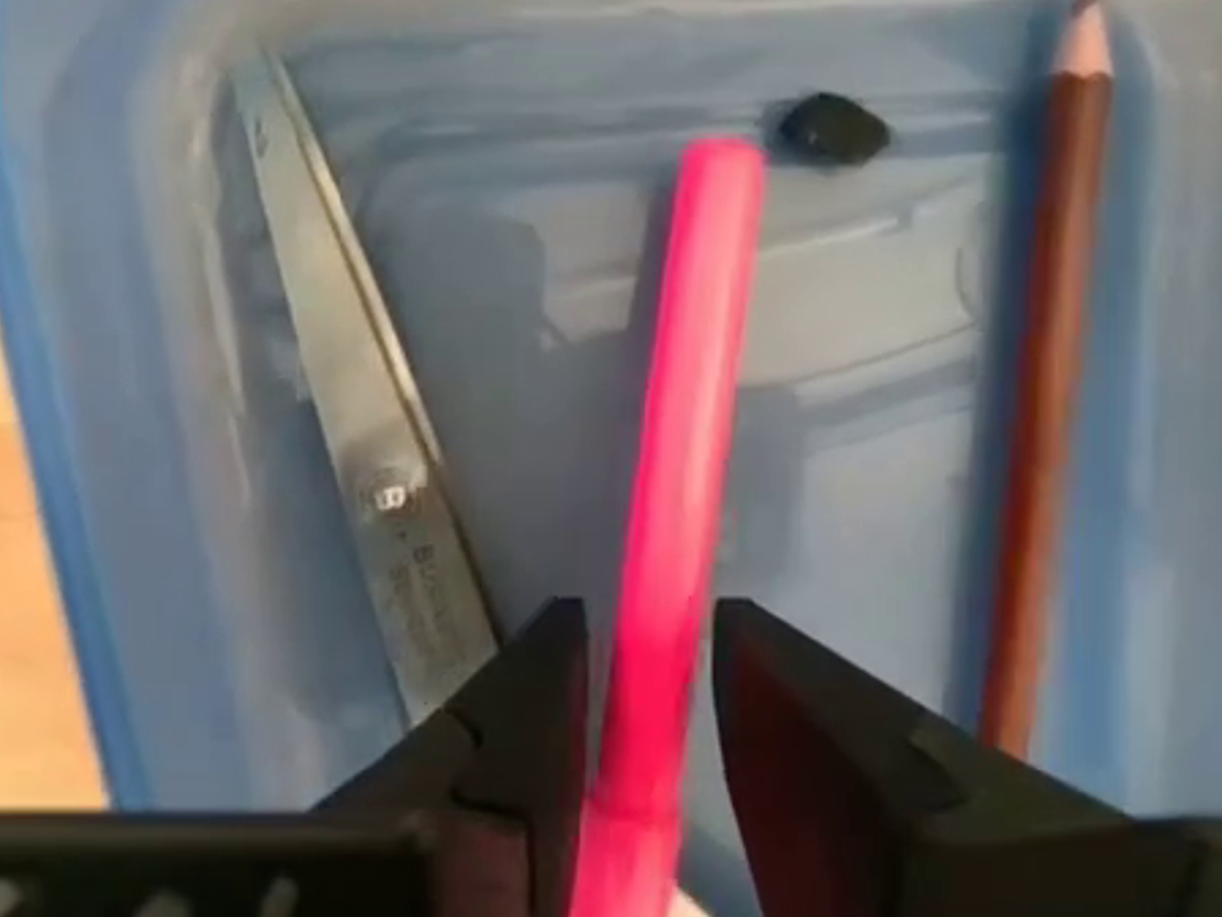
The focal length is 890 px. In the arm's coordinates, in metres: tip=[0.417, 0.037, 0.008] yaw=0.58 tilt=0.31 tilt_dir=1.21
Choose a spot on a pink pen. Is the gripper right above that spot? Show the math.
Pink pen: pixel (670, 453)
Spot straight below the gripper: (649, 628)
Error right in the image ~ 0.000 m
Error up in the image ~ 0.022 m
Image right, in the arm's axes = (cos(yaw), sin(yaw)) = (cos(0.58), sin(0.58)) = (0.836, 0.548)
Image up, in the arm's axes = (-sin(yaw), cos(yaw)) = (-0.548, 0.836)
Move = error right * image right + error up * image up = 0.000 * (0.836, 0.548) + 0.022 * (-0.548, 0.836) = (-0.012, 0.018) m
Goal = tip + move = (0.417, 0.037) + (-0.012, 0.018) = (0.405, 0.055) m
Distance to move = sqrt((-0.012)**2 + 0.018**2) = 0.022 m
Lined up (within 0.02 m)? 0.022 >= 0.02, so no
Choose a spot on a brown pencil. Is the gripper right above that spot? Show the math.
Brown pencil: pixel (1038, 395)
Spot straight below the gripper: (649, 628)
Error right in the image ~ 0.051 m
Error up in the image ~ 0.029 m
Image right, in the arm's axes = (cos(yaw), sin(yaw)) = (cos(0.58), sin(0.58)) = (0.836, 0.548)
Image up, in the arm's axes = (-sin(yaw), cos(yaw)) = (-0.548, 0.836)
Move = error right * image right + error up * image up = 0.051 * (0.836, 0.548) + 0.029 * (-0.548, 0.836) = (0.027, 0.052) m
Goal = tip + move = (0.417, 0.037) + (0.027, 0.052) = (0.444, 0.089) m
Distance to move = sqrt(0.027**2 + 0.052**2) = 0.059 m
Lined up (within 0.02 m)? 0.059 >= 0.02, so no
